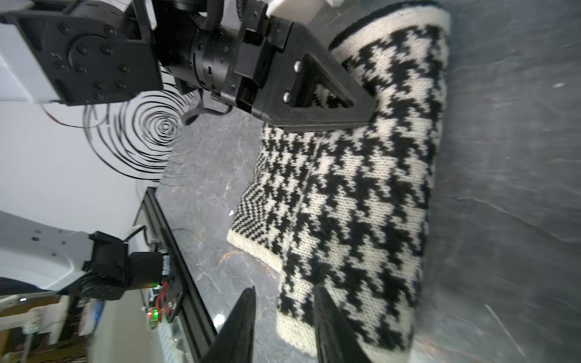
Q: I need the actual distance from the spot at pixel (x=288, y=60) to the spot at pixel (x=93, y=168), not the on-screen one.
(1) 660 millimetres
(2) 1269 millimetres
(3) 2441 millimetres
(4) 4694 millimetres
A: (1) 660 millimetres
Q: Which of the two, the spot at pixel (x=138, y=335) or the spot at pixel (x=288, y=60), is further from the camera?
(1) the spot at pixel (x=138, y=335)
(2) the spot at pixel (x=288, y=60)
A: (1) the spot at pixel (x=138, y=335)
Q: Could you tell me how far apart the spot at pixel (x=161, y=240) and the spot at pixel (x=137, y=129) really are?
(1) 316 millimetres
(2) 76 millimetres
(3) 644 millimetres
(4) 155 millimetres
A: (1) 316 millimetres
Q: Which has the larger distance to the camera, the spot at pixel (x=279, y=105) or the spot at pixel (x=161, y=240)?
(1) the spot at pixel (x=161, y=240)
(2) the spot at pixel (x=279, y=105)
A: (1) the spot at pixel (x=161, y=240)
